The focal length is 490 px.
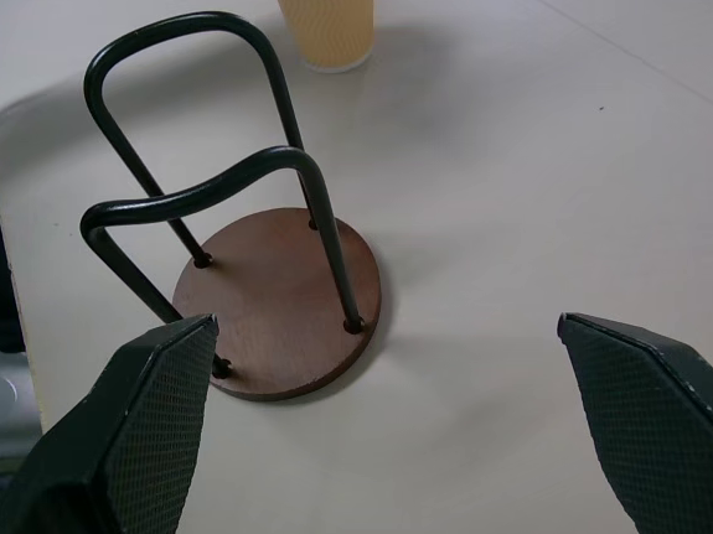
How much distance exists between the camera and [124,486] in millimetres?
59

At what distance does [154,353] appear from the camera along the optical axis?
74 mm

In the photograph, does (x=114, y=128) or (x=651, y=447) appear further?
(x=114, y=128)

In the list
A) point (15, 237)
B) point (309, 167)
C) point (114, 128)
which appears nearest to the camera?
point (309, 167)

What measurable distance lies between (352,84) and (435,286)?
0.16 metres

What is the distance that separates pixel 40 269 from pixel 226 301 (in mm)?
125

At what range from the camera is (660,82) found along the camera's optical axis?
300mm

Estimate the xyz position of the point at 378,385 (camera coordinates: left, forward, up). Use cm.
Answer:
(-1.0, 22.0, -5.3)

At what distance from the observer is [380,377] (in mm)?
221

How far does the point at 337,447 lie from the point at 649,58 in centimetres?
30.0

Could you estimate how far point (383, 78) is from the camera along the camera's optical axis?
32.6 centimetres

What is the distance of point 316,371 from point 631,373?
0.508 feet

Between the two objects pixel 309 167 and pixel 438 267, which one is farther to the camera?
pixel 438 267

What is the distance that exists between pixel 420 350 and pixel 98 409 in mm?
175

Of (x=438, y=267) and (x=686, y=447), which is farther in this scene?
(x=438, y=267)

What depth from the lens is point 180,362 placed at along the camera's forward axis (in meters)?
0.08

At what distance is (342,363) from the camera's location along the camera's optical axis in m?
0.22

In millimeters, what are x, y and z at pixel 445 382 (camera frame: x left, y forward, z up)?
(-39, 215, -51)

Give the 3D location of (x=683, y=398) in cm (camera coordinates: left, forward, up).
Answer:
(-4.5, 6.8, -1.8)

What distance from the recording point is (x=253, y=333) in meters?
0.23

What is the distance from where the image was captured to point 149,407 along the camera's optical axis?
0.219 ft

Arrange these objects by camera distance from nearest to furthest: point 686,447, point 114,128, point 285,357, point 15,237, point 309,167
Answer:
point 686,447 < point 309,167 < point 114,128 < point 285,357 < point 15,237

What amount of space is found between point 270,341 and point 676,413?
18.1 centimetres
